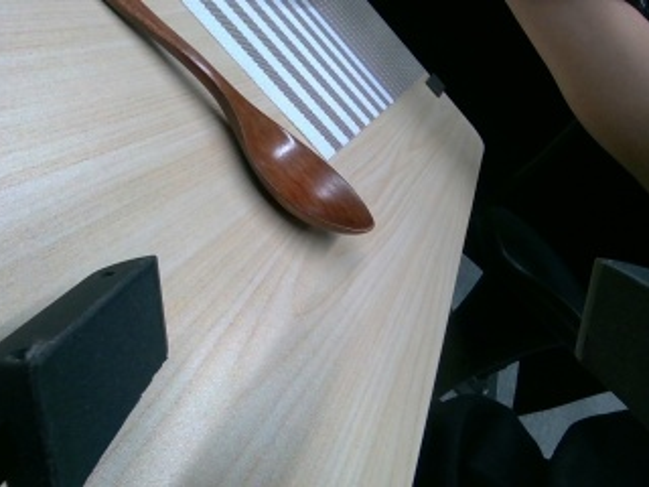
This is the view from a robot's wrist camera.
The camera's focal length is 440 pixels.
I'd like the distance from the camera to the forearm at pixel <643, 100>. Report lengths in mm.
Approximately 313 mm.
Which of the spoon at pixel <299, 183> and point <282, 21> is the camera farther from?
Point <282, 21>.
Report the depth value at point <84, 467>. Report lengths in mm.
Approximately 63 mm.
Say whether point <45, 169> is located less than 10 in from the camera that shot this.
Yes.
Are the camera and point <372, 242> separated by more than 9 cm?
Yes.
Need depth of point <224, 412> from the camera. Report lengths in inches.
Approximately 4.6 in.
